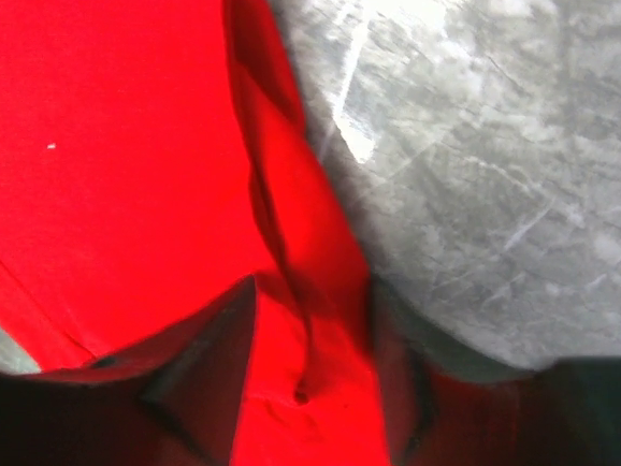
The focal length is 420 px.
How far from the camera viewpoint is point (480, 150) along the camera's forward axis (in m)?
0.115

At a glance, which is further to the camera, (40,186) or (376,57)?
(40,186)

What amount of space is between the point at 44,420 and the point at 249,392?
13.0 cm

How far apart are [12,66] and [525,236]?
19.7 centimetres

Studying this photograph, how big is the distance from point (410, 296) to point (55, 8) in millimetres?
155

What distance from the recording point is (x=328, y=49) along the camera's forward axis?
122 millimetres

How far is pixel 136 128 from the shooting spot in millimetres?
151

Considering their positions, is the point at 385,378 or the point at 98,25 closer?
the point at 385,378

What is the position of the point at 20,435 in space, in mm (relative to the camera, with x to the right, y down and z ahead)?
(-28, 20, 42)

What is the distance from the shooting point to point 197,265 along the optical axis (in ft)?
0.545

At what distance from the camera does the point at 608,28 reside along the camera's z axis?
9.2 centimetres

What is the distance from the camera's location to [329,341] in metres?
0.151

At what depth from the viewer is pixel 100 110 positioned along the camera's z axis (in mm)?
155

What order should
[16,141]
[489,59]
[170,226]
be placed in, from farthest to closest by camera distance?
[16,141] > [170,226] > [489,59]

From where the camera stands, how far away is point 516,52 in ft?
0.333

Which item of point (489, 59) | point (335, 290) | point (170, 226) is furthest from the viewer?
point (170, 226)

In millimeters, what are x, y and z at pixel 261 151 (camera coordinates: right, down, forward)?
(-14, -24, 123)

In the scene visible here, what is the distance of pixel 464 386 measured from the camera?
4.5 cm

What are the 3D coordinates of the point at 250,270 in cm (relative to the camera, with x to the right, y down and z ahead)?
(-2.0, 1.3, 14.7)

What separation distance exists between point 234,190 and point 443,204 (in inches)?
2.55

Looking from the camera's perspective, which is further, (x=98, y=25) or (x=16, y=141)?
(x=16, y=141)

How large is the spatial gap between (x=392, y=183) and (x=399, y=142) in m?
0.013

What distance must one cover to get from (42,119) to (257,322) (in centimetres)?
12.1
